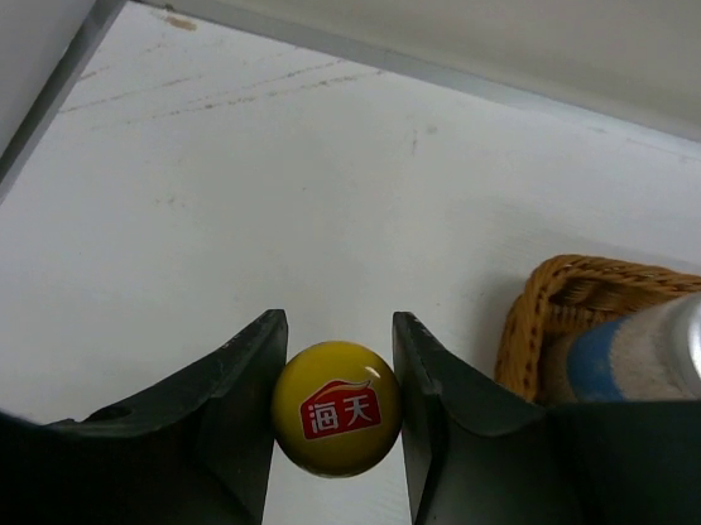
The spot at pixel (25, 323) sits 35.1 cm from the camera.
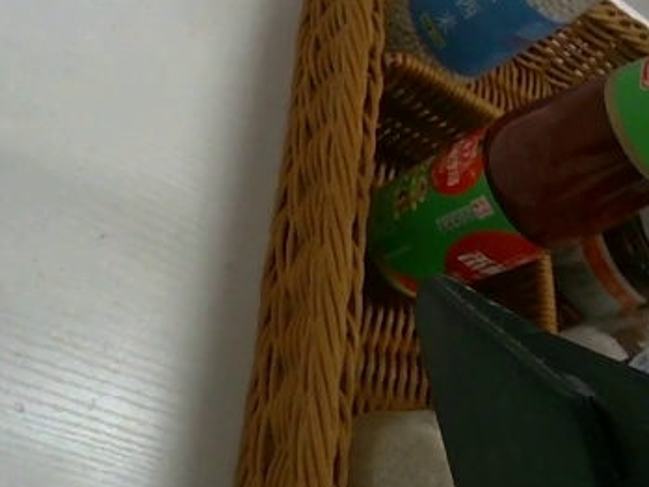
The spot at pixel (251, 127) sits 32.6 cm from the camera.
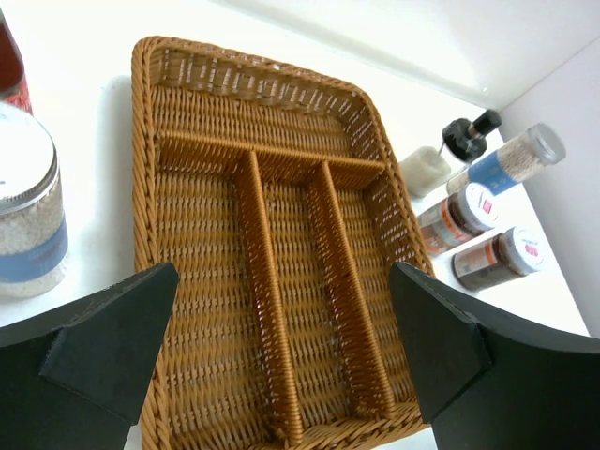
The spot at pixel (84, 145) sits 34.2 cm from the camera.
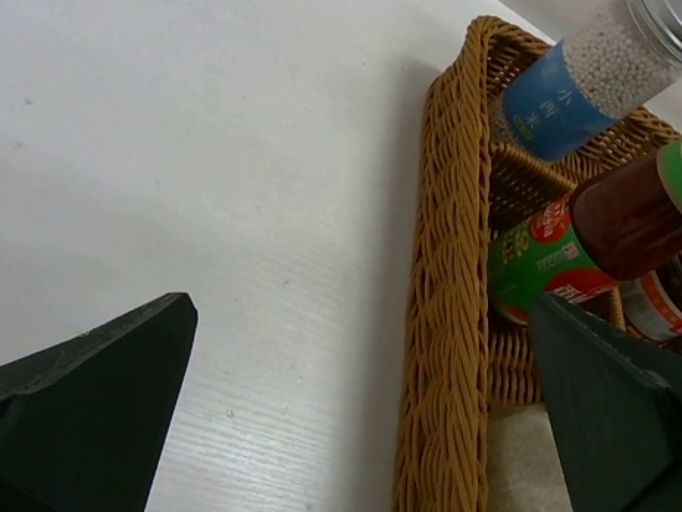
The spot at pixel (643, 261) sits 25.1 cm from the camera.
